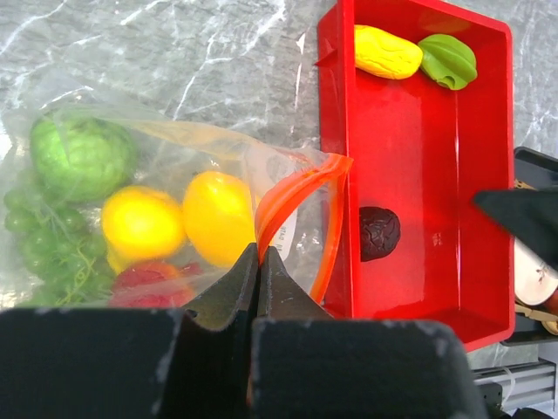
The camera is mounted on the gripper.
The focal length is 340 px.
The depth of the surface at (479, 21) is 43.8 cm.
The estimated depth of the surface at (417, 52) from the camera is 42.3 cm.
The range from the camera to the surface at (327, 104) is 39.6 cm.
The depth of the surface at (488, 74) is 48.3 cm.
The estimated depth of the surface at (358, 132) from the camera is 44.2 cm.
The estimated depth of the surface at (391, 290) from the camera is 47.5 cm.
